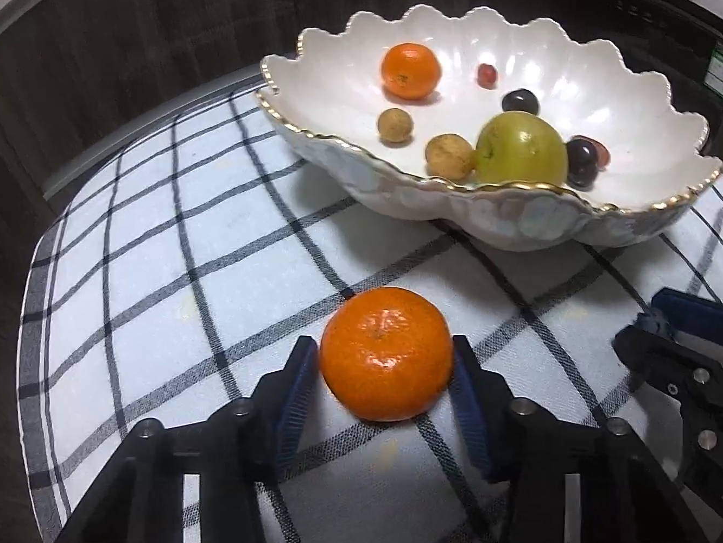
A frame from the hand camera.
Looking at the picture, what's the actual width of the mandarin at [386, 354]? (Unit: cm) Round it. 4 centimeters
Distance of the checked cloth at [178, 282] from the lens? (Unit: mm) 150 millimeters
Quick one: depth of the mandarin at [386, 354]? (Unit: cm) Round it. 9 centimeters
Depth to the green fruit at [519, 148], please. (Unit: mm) 131 millimeters
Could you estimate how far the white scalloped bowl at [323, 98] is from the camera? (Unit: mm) 203 millimeters
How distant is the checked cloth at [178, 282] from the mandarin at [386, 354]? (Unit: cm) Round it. 12 centimeters
